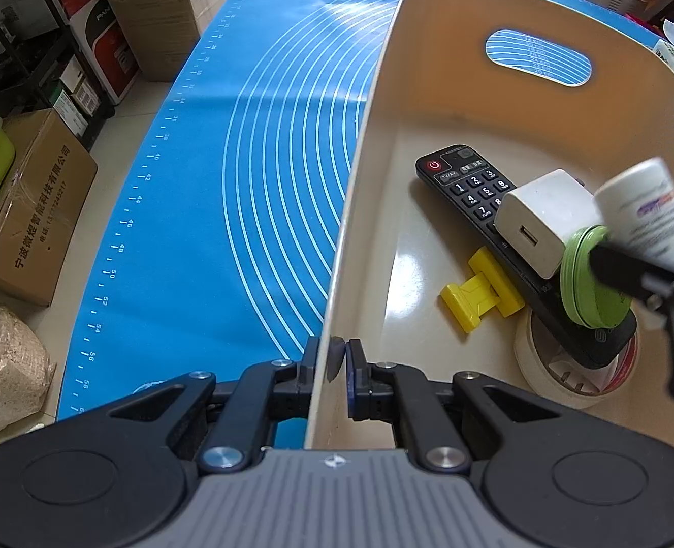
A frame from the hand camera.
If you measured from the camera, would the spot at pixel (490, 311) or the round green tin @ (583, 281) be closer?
round green tin @ (583, 281)
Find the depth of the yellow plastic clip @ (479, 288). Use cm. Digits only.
21.1
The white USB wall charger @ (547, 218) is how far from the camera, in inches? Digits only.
6.4
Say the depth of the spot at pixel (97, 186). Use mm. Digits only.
804
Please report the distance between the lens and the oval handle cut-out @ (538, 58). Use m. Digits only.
0.310
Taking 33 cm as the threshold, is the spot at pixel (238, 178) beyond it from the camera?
nope
